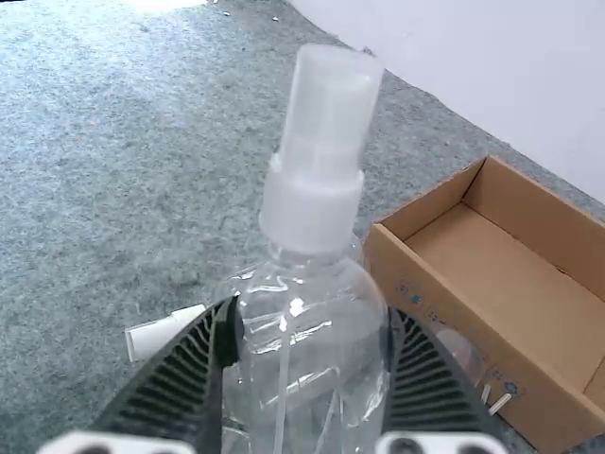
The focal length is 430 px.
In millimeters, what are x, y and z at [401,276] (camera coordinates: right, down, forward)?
(57, 31, 269)

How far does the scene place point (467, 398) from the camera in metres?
0.086

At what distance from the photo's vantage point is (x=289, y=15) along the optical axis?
0.590 meters

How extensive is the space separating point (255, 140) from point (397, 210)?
0.531 ft

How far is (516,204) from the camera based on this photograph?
0.343 m

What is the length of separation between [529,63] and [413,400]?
43.7cm

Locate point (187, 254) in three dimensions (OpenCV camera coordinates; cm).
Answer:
(-8.2, 1.8, 28.1)

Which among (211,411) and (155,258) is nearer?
(211,411)

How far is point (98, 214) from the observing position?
289mm

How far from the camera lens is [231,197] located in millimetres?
327

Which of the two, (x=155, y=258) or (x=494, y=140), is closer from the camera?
(x=155, y=258)

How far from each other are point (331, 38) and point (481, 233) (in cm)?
36.0

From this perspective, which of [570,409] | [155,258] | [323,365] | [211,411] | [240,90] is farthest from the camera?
[240,90]

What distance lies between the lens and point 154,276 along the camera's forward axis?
0.868 feet

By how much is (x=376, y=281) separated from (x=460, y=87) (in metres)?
0.301

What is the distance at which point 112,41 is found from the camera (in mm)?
447

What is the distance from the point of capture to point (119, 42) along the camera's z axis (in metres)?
0.450

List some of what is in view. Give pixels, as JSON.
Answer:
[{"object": "clear bottle", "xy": [307, 254]}]
